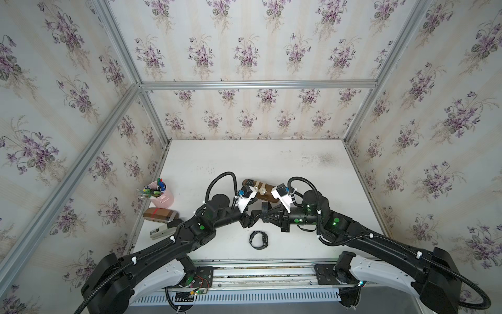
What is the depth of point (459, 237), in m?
0.623
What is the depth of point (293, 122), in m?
1.175
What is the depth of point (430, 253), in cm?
43.7
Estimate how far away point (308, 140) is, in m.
1.240
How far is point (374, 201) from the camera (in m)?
0.998
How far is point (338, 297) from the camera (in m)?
0.709
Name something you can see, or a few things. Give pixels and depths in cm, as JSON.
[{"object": "black round bracelet watch", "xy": [265, 243], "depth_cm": 78.3}, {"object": "pink pen cup", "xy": [157, 191], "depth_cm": 84.1}, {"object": "brown plaid case", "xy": [159, 214], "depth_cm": 86.6}, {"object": "aluminium mounting rail", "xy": [291, 274], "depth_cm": 75.7}]
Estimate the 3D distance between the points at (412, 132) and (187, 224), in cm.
94.3
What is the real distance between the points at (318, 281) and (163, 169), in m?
0.930
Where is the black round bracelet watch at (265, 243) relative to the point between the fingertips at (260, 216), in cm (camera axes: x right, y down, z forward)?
2.4, 14.6, 11.0
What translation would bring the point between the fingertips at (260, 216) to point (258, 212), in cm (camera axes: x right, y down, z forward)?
-0.7, -1.3, -0.1
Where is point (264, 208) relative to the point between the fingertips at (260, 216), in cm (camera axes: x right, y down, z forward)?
1.4, -2.9, -0.5
